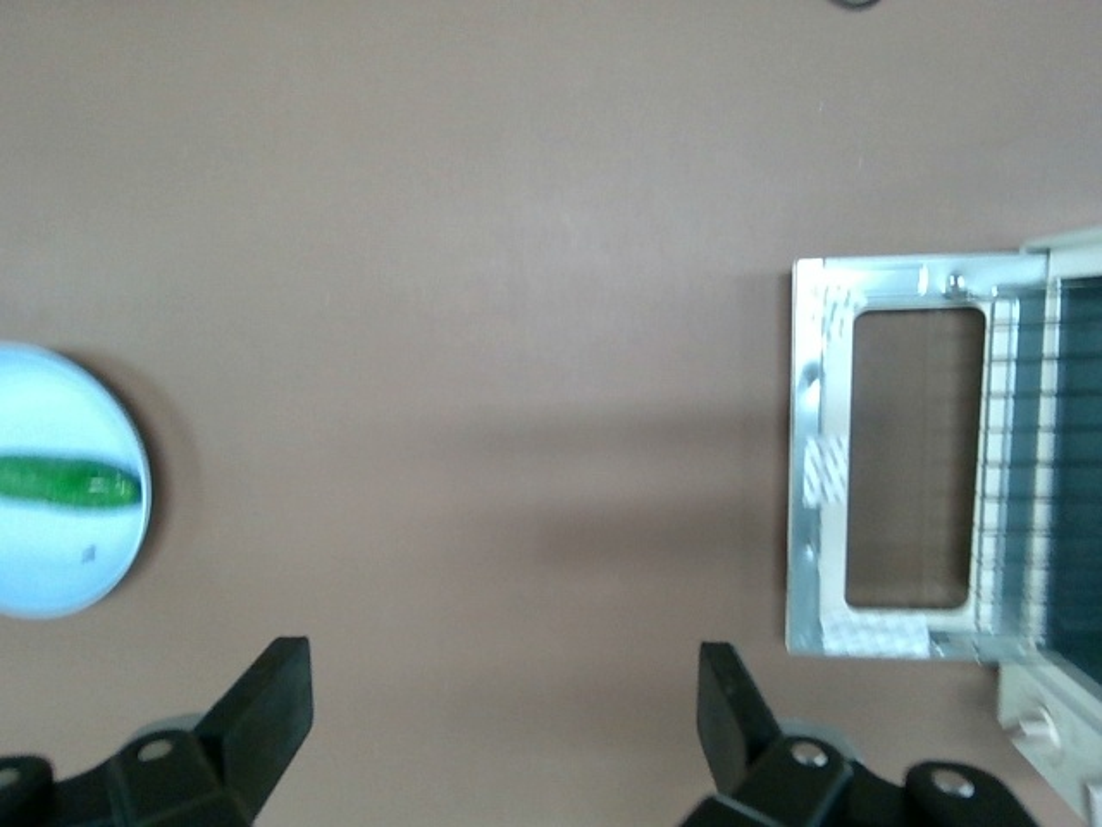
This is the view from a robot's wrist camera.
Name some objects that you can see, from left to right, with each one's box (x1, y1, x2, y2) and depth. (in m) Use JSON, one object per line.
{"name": "light blue plate", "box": [0, 345, 152, 619], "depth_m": 0.571}
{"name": "green cucumber", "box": [0, 455, 141, 508], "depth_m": 0.541}

